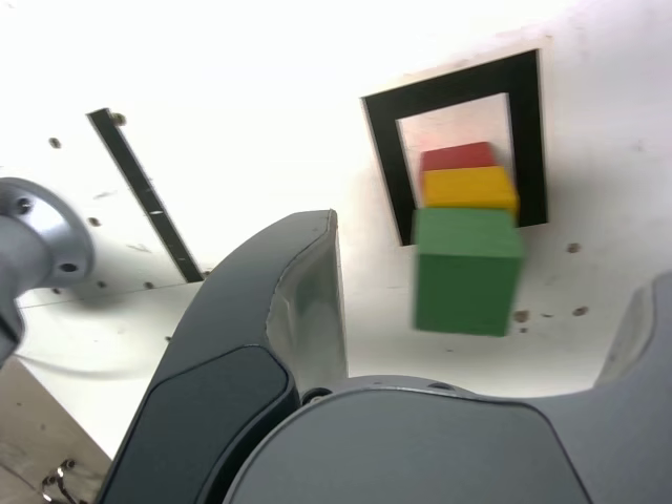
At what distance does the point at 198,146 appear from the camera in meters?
0.283

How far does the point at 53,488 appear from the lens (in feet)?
7.791

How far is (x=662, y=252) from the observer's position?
26.0cm

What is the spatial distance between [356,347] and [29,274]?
0.271 meters

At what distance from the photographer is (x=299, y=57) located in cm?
24.0

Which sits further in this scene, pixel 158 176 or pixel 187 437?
pixel 158 176

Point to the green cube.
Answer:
[467,271]

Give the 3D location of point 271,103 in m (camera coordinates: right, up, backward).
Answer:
(-0.039, 0.094, -0.258)

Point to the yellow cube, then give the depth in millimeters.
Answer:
(469,188), 194 millimeters

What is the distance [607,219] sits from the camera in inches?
10.09

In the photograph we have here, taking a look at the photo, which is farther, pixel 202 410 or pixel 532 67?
pixel 532 67

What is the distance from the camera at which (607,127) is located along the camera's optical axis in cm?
22.8

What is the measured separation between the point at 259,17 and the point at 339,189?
113 millimetres

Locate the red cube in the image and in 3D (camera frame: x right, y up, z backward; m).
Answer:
(456, 156), at (0.071, 0.055, -0.236)

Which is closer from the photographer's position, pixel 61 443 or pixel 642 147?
pixel 642 147

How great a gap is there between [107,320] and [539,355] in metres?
0.398

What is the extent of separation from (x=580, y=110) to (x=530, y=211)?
0.213 ft

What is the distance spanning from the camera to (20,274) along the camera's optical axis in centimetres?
31.3

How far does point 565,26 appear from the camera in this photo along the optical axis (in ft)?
0.680

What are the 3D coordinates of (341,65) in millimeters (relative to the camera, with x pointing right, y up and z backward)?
(5, 109, -238)
